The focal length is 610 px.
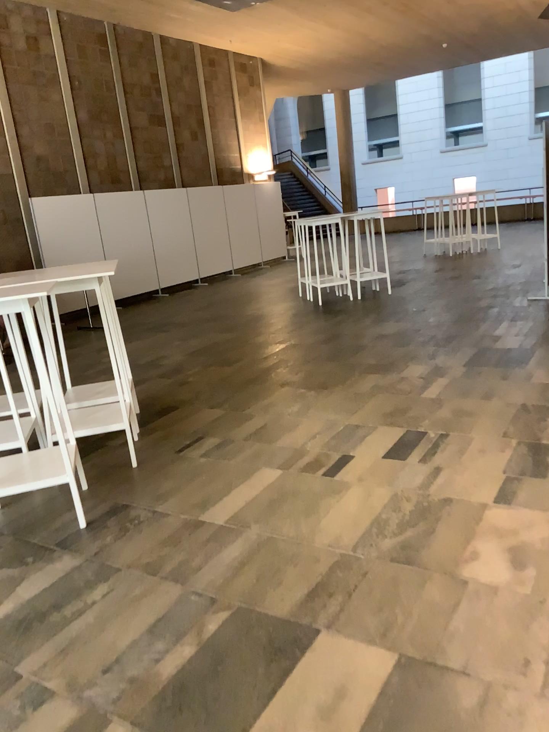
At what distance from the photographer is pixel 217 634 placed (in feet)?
7.02

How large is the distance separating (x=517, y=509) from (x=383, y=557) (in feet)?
2.26

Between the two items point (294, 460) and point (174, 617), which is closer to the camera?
point (174, 617)

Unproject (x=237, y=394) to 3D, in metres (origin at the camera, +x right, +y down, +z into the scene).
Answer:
(-0.28, 0.29, 4.78)

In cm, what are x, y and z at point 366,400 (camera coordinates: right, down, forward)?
(67, 30, 436)

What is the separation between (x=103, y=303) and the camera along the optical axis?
370 centimetres

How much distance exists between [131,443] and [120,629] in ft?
5.65

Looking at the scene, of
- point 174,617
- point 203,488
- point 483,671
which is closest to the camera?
point 483,671

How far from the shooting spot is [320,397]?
4.52 metres

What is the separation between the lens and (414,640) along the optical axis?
2.01m

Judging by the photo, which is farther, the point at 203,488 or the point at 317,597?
the point at 203,488

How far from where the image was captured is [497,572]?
7.54ft

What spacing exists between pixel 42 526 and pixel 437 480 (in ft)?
6.55

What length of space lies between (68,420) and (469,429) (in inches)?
92.0

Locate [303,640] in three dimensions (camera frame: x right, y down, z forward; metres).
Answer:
(0.10, 0.96, 2.07)

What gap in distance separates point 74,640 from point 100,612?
16 cm

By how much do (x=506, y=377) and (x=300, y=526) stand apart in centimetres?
234

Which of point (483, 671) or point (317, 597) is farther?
point (317, 597)

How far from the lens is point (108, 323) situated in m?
3.71

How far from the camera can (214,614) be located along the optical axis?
225 centimetres

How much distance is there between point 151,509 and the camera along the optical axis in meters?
3.12

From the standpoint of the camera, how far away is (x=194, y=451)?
378cm

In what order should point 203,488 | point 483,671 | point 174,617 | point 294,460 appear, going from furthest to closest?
point 294,460 > point 203,488 > point 174,617 > point 483,671
